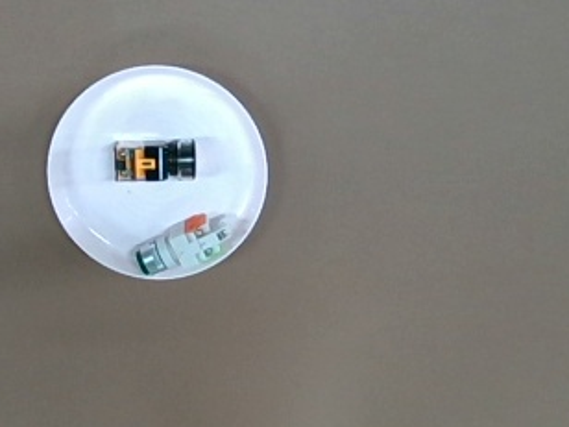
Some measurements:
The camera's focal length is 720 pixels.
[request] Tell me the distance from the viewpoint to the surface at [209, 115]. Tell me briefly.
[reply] Roughly 59.2 cm.
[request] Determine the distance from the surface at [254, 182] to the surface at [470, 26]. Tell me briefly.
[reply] It comes to 21.9 cm.
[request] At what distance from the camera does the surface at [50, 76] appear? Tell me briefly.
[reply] It's about 57.8 cm away.
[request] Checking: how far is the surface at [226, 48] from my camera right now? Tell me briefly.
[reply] It's 58.7 cm away.
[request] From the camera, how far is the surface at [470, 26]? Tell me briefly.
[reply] Roughly 60.2 cm.
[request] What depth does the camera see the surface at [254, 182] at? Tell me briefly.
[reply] 61.0 cm.
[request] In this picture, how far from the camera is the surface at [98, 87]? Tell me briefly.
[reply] 57.1 cm, roughly.
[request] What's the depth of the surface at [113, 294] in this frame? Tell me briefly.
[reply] I'd estimate 63.7 cm.
